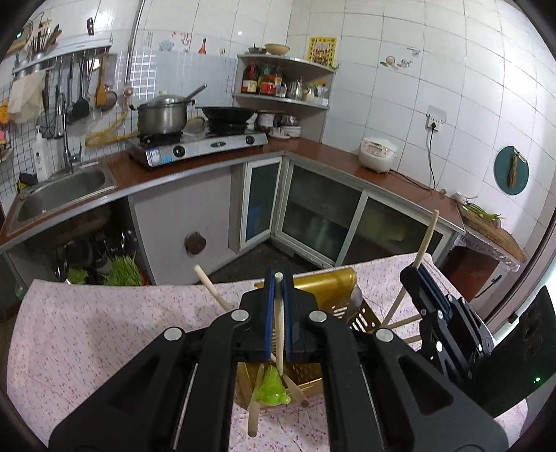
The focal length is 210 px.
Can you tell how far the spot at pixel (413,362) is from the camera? 4.9 cm
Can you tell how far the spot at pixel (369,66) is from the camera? 116.5 cm
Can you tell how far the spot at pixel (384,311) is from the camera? 35.1 cm
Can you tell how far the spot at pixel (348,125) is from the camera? 146.9 cm
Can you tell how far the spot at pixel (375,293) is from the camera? 38.9 cm
